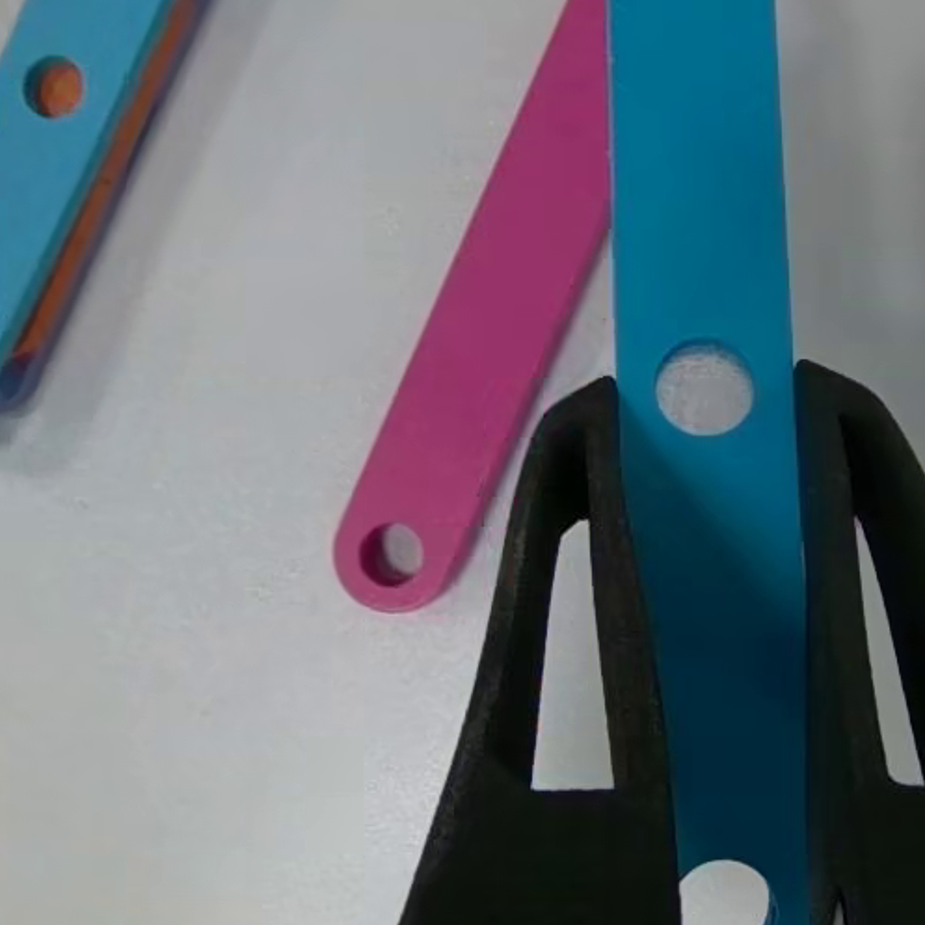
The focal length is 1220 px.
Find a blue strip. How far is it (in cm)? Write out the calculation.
Pixel: (698, 138)
Endpoints: (622, 433), (793, 424)
Size in pixels = √((793 - 622)² + (433 - 424)²) = 171 px
Actual size ≈ 1.7 cm
Depth = focal length × actual size / size in pixels = 1220 × 1.7 / 171 = 12.1 cm
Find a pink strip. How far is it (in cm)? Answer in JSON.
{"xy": [540, 222], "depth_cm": 17.4}
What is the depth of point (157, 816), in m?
0.18
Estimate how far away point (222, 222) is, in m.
0.18
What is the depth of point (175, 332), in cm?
18.5
